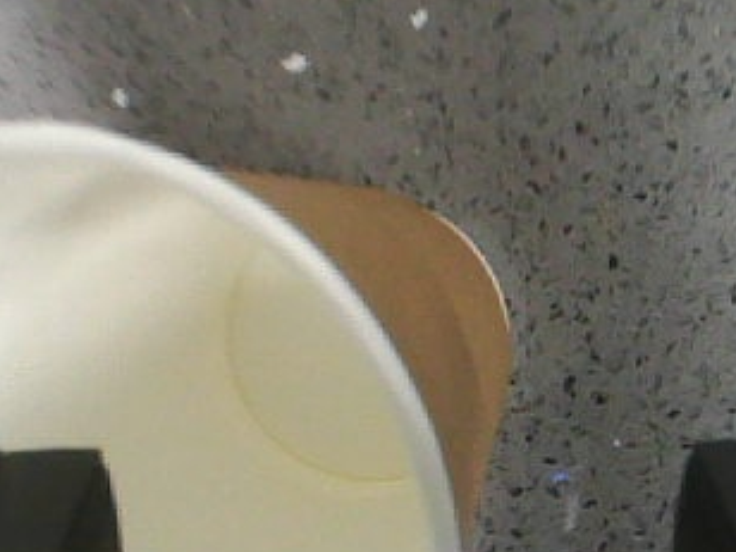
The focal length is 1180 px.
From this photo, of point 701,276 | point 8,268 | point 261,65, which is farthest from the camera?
point 261,65

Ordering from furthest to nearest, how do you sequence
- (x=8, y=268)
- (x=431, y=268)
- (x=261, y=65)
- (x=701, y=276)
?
1. (x=261, y=65)
2. (x=701, y=276)
3. (x=431, y=268)
4. (x=8, y=268)

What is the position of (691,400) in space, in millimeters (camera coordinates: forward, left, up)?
(231, -63, -24)

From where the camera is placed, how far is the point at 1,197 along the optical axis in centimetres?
13.9

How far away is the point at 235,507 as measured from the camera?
0.710ft

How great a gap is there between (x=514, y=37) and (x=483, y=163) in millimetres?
26

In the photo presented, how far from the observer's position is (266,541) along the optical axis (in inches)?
8.32

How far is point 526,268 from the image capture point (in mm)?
237

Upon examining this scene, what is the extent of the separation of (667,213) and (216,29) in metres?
0.102

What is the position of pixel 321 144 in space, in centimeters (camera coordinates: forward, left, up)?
(24.6, 1.0, 2.7)

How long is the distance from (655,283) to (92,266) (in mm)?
114

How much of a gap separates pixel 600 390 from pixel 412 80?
0.240 ft

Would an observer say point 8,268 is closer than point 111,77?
Yes

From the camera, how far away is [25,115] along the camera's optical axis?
266 millimetres

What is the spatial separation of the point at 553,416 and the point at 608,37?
7.6 centimetres

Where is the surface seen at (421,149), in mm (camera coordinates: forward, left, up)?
(240, -11, 26)

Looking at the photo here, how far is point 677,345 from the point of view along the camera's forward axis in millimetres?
230

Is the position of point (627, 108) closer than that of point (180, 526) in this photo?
No

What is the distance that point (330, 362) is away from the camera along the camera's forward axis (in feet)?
0.771

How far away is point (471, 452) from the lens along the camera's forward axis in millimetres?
166

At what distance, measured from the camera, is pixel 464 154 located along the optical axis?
0.238 metres

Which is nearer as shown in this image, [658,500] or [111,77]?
[658,500]

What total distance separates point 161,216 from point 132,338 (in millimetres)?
25
